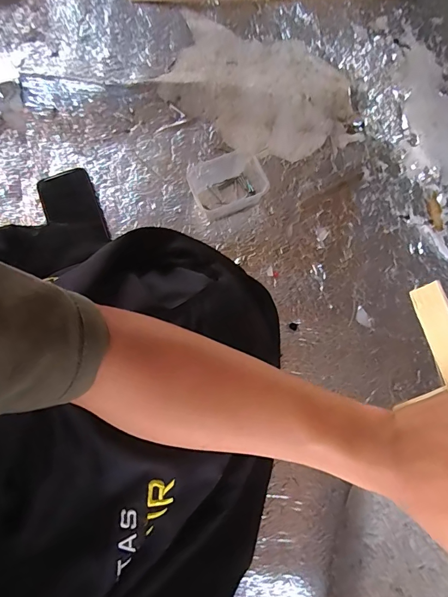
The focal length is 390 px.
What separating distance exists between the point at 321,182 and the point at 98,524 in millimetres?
534

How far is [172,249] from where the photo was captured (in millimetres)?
392

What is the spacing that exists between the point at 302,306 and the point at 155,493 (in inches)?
12.88

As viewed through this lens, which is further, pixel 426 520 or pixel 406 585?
pixel 406 585

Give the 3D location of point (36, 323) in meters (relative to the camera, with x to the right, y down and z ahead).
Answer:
(-0.110, 0.015, 0.230)

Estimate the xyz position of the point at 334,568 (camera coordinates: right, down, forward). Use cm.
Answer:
(12.3, 30.2, 43.9)

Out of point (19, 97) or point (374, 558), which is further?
point (19, 97)

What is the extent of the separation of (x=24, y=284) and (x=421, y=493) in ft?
0.925

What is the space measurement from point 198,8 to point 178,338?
69.8 cm

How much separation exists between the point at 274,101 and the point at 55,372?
555 mm

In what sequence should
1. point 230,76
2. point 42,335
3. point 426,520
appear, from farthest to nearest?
point 230,76 → point 426,520 → point 42,335

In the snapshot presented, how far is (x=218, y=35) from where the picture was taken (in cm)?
69.7

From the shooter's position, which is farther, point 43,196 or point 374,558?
point 43,196

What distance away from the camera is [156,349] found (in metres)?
0.282

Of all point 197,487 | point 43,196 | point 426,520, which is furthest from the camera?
point 43,196

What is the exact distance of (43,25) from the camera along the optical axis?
0.692 m

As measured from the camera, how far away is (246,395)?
0.282 meters

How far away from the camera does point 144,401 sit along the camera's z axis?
275 millimetres

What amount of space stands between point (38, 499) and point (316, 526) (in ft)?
1.069

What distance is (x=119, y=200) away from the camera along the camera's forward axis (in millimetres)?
608

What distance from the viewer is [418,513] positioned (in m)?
0.257

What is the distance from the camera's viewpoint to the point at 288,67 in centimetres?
66.0

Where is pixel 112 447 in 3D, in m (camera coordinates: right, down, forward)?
(-0.090, 0.120, 0.315)
